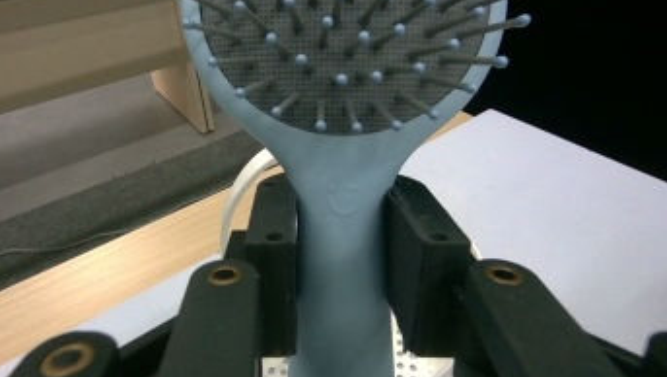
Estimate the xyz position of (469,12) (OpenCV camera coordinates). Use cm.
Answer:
(2.7, -3.5, 8.3)

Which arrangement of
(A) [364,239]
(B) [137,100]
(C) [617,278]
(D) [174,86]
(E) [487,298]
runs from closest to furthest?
1. (E) [487,298]
2. (A) [364,239]
3. (C) [617,278]
4. (D) [174,86]
5. (B) [137,100]

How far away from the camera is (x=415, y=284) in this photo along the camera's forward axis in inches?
3.19

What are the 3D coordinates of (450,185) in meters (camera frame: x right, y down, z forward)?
(0.120, -0.003, 0.448)

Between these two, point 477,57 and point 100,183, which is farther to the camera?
point 100,183

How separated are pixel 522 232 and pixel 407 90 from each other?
1.152ft

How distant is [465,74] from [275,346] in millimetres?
66

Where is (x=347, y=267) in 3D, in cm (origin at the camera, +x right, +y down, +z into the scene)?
(0.3, 1.7, 9.4)

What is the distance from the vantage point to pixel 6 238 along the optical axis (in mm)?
1306

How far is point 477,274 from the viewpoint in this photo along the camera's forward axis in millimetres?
73

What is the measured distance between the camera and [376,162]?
91 millimetres

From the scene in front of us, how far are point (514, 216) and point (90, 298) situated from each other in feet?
1.286

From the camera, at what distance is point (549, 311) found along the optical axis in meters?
0.064

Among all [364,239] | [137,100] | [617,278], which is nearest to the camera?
[364,239]

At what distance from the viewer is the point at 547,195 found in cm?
43.8

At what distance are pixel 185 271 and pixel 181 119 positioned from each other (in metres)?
1.731

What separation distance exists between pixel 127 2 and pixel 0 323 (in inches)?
53.33

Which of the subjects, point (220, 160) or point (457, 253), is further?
point (220, 160)

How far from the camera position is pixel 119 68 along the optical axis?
1.489m

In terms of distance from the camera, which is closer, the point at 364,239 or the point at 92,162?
the point at 364,239

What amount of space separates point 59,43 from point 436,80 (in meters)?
1.599

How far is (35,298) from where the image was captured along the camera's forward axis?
350 mm

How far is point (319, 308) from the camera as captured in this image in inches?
3.73
